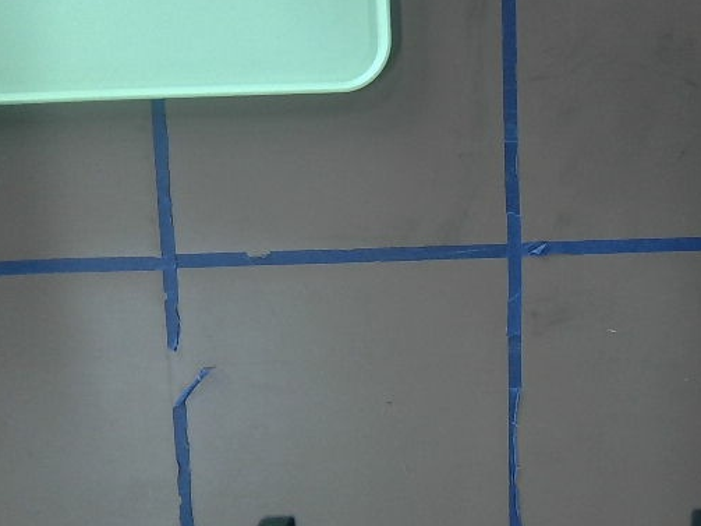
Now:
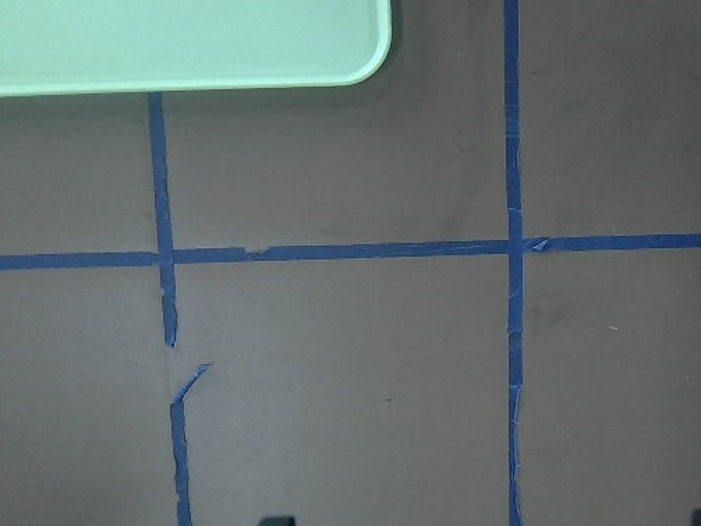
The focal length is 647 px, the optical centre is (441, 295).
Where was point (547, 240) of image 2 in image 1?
[545, 244]
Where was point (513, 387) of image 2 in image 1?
[513, 389]
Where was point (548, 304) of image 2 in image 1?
[547, 307]
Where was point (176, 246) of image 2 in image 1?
[178, 250]
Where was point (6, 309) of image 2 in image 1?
[10, 313]
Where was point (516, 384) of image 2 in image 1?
[515, 387]
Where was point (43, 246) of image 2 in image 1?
[48, 251]
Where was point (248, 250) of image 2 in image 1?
[250, 254]
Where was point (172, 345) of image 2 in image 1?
[174, 348]
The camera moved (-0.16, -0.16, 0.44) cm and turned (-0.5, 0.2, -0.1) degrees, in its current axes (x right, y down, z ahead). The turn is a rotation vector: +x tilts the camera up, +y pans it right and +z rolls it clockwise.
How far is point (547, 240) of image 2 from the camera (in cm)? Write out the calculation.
In image 1: (545, 244)
Lens distortion: small
Corrected for the turn = (545, 244) rotated by (0.5, -0.2, 0.1) degrees = (543, 239)
Disparity in x = 543 − 547 = -4 px, too small to triangulate
Depth ≈ 46.1 cm
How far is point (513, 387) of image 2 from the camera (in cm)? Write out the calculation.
In image 1: (513, 389)
Lens distortion: small
Corrected for the turn = (513, 389) rotated by (0.5, -0.2, 0.1) degrees = (510, 383)
Disparity in y = 383 − 387 = -4 px, too small to triangulate
Depth ≈ 47.4 cm
